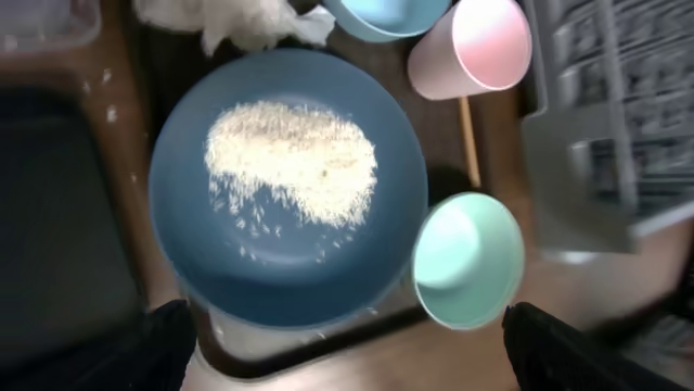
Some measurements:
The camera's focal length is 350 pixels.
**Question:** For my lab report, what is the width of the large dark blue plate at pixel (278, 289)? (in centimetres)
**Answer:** 20.0 cm.

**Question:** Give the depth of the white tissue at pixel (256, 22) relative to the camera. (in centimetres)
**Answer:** 26.3 cm.

